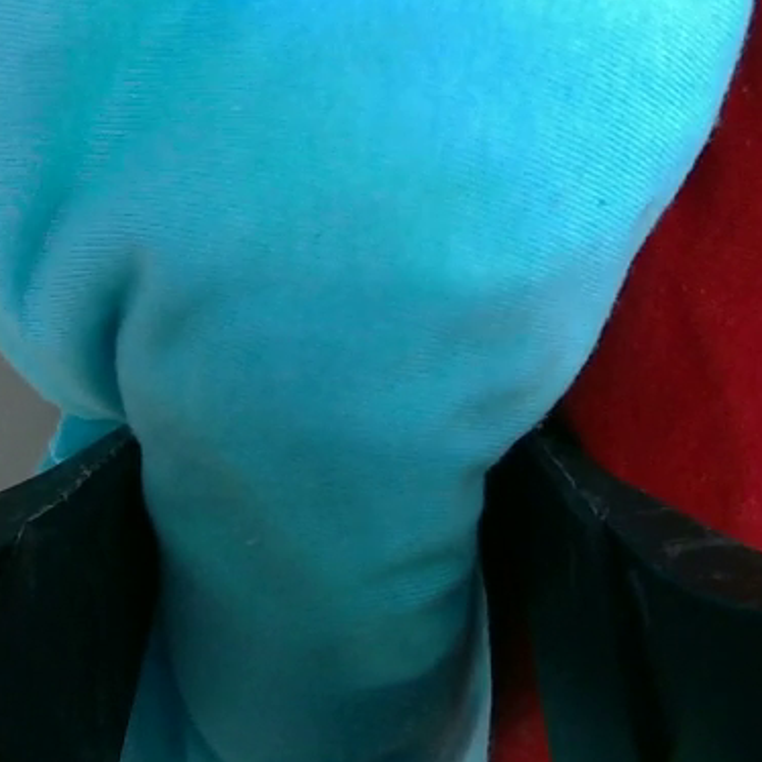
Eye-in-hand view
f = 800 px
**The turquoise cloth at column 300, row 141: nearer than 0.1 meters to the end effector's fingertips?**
Yep.

